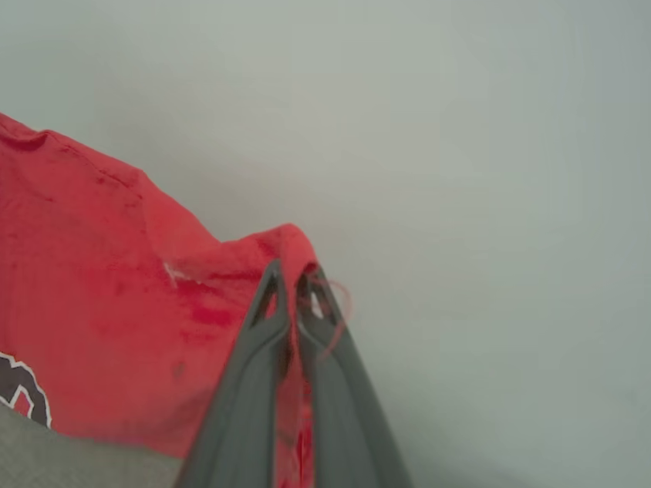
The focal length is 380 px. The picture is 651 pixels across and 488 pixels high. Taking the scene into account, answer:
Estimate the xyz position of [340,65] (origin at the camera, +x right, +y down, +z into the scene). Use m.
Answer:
(0.010, -0.125, 0.265)

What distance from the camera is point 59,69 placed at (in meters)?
0.353

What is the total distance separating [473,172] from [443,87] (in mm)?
62

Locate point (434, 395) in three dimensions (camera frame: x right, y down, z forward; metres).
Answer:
(0.114, 0.160, 0.403)

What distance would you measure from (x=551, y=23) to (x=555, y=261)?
158 mm

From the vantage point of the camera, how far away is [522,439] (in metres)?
0.391

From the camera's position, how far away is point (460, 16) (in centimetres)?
22.9

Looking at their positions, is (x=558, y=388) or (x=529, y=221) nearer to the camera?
(x=529, y=221)

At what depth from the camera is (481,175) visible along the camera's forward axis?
0.893ft

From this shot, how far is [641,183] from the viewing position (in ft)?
0.795

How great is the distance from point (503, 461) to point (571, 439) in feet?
0.271

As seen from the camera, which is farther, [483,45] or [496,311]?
[496,311]

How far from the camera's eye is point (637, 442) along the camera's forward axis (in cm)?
34.4

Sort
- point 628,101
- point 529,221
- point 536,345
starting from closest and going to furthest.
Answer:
point 628,101
point 529,221
point 536,345

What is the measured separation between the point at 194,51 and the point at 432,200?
0.734ft

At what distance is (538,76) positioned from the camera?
0.232m

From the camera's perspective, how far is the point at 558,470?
1.305ft

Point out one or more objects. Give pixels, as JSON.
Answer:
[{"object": "garment", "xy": [53, 267]}]
